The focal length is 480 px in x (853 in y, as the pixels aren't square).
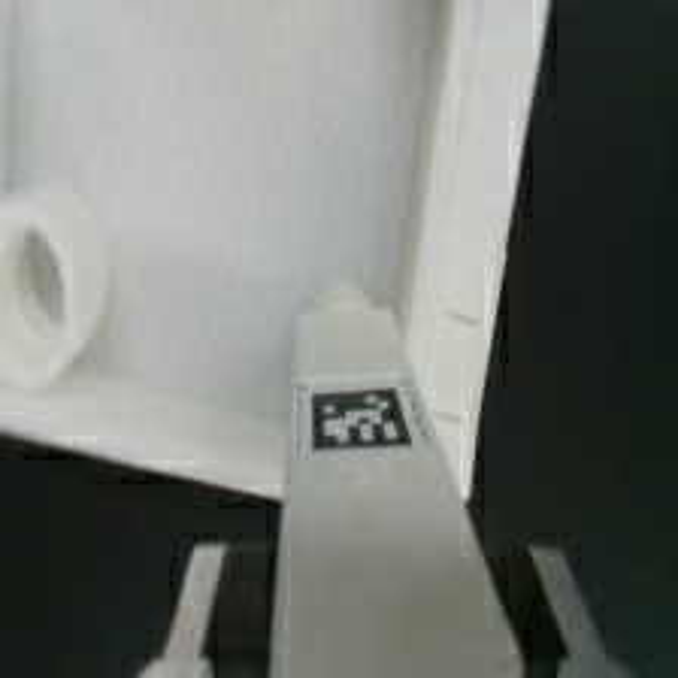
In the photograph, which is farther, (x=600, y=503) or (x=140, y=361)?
(x=600, y=503)

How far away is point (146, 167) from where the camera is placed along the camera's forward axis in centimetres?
17.1

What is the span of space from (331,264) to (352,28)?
48 mm

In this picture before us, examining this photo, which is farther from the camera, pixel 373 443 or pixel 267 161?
pixel 267 161

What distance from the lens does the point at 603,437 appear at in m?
0.20

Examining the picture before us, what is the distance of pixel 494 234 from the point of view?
15.5 cm

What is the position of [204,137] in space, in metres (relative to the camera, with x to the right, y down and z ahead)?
(-0.050, -0.039, 0.171)

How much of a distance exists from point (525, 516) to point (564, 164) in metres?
0.08

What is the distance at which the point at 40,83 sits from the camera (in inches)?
6.46

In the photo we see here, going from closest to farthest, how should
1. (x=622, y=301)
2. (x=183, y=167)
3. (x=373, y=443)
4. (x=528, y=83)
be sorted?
(x=373, y=443)
(x=528, y=83)
(x=183, y=167)
(x=622, y=301)

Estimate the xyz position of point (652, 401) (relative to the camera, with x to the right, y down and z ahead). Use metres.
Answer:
(0.128, 0.016, 0.199)

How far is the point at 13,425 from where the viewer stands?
0.500ft

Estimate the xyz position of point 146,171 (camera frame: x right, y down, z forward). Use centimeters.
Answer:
(-7.0, -3.3, 17.1)

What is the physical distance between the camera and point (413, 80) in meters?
0.17

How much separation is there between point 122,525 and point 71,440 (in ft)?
0.15

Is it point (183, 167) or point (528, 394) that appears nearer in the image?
point (183, 167)

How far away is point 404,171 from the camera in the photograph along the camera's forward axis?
177mm

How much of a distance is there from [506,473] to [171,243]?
0.14 meters

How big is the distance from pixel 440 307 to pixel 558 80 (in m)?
0.07

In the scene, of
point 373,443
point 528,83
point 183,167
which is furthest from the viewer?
point 183,167

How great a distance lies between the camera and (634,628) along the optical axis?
214 millimetres

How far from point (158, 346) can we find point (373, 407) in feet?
0.36

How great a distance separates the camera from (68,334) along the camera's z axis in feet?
0.50
